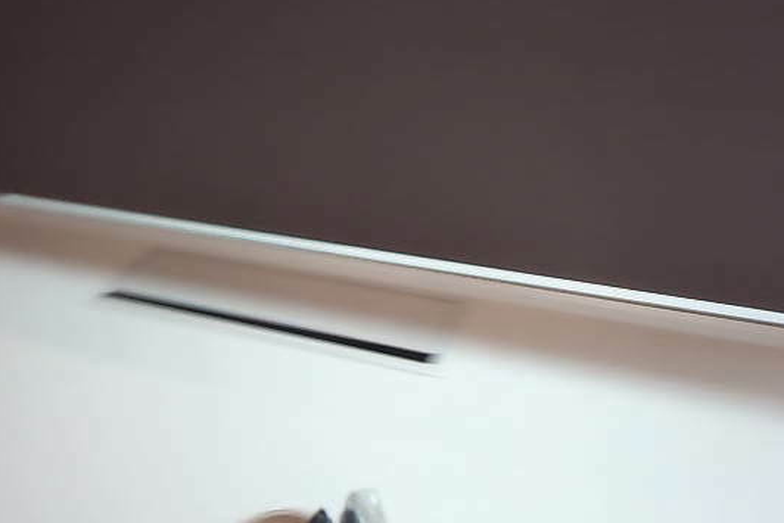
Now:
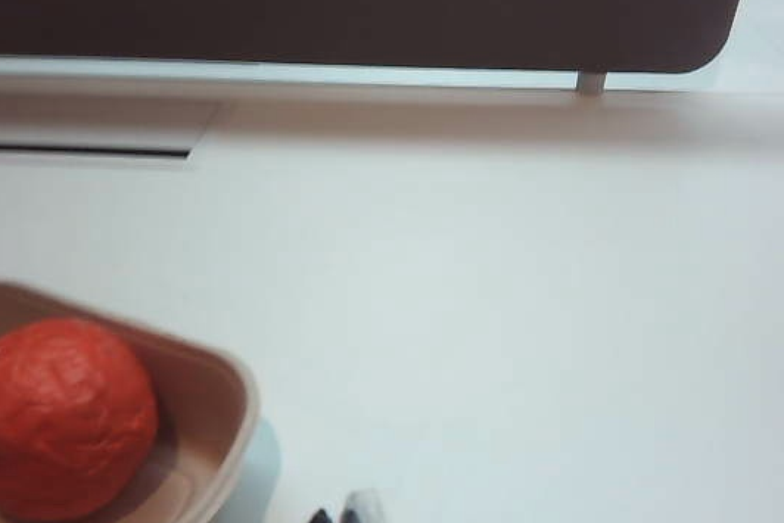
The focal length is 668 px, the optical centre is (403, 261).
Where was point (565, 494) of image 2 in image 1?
out of view
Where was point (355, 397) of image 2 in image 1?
out of view
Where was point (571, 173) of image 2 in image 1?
out of view
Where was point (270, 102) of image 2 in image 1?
[504, 305]
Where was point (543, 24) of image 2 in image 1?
[778, 275]
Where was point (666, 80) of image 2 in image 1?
out of view
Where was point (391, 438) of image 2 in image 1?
out of view
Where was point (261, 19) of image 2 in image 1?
[506, 240]
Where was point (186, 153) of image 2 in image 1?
[431, 359]
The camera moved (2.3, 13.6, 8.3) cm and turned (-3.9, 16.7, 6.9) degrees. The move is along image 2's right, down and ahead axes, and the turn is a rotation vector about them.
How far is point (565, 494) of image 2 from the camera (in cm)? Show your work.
In image 1: out of view, so can't triangulate
Depth ≈ 28.1 cm
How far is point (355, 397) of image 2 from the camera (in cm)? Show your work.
In image 1: out of view, so can't triangulate
Depth ≈ 32.2 cm
